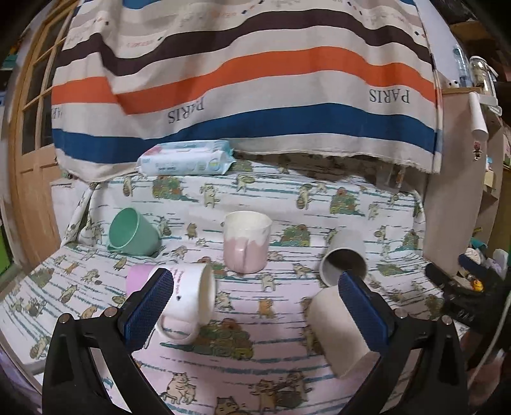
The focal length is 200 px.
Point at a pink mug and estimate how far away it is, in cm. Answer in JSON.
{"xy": [247, 231], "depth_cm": 30.6}
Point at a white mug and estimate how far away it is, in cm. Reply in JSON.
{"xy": [188, 309], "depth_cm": 18.9}
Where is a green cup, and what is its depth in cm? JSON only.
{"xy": [126, 234], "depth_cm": 36.1}
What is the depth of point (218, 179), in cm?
39.2
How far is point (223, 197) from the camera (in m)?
0.40
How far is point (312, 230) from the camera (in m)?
0.44
